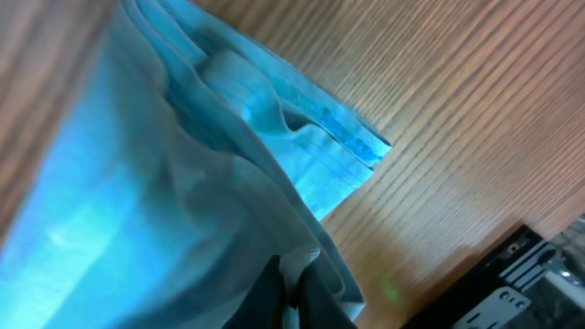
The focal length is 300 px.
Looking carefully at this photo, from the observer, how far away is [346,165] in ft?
0.586

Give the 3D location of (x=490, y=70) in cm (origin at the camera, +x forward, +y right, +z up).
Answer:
(17.9, 12.2, 5.6)

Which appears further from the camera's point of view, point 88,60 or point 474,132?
point 474,132

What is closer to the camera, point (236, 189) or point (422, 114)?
point (236, 189)

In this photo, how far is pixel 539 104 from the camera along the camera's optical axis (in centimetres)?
20.3

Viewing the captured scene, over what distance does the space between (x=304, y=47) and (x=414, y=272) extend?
224mm

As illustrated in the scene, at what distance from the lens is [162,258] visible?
169 mm

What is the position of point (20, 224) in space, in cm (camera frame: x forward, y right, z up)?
(15.2, -13.9, -3.2)

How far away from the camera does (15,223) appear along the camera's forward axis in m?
0.153

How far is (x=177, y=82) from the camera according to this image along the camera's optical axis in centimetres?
13.3

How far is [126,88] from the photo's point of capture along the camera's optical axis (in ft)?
0.433

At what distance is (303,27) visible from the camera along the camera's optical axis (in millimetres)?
141

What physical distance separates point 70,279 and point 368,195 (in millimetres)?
191

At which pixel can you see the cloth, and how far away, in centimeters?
(137,210), 15.7 centimeters

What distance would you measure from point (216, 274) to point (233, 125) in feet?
0.289

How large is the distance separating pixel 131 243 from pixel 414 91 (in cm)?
18.4

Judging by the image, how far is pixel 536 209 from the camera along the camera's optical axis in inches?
10.38

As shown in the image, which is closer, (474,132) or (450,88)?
(450,88)
